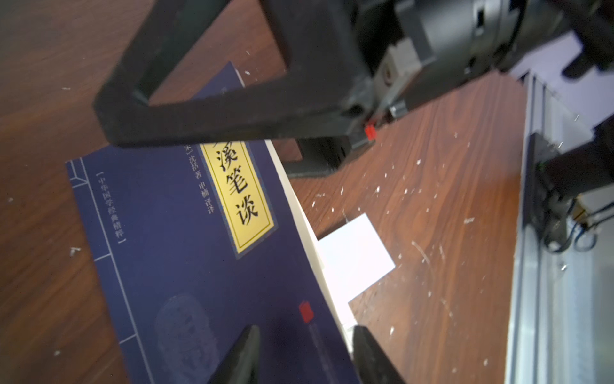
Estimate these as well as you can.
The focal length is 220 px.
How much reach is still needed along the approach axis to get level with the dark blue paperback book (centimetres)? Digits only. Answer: 3.9
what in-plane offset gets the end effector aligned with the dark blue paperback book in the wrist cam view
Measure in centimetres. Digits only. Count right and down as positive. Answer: (-6.3, -0.2)
